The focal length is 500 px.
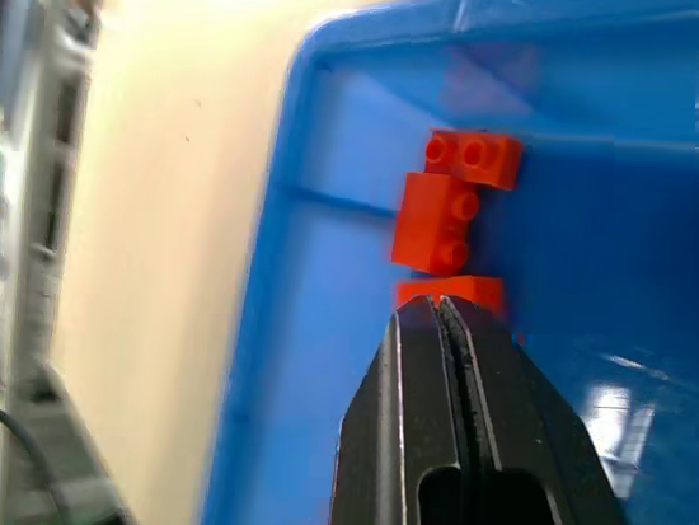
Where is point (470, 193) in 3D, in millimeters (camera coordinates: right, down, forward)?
(39, -22, 158)

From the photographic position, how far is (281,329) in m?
0.17

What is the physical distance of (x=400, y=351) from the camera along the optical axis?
70 millimetres

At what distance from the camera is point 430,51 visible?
4.87 inches

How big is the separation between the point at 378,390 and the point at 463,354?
0.047ft

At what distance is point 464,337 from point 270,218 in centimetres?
9.6

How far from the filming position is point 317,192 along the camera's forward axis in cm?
16.8

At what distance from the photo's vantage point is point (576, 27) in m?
0.09

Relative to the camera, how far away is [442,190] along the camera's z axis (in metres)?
0.16

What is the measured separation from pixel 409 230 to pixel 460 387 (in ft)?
0.33

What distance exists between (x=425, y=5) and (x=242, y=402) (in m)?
0.13

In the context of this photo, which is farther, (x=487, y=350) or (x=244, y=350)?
(x=244, y=350)

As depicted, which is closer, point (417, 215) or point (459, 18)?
point (459, 18)

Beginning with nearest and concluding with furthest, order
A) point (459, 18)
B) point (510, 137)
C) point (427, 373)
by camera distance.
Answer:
point (427, 373)
point (459, 18)
point (510, 137)

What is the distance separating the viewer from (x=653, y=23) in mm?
81

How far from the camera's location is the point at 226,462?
167mm

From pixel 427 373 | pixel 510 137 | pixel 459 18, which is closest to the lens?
pixel 427 373

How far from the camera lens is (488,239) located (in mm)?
159

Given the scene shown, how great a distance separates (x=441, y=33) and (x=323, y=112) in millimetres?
57

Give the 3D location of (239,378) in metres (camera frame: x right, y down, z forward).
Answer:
(-0.035, 0.038, 0.163)

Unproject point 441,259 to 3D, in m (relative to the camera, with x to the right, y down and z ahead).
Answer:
(0.030, -0.001, 0.160)

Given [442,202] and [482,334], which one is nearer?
[482,334]
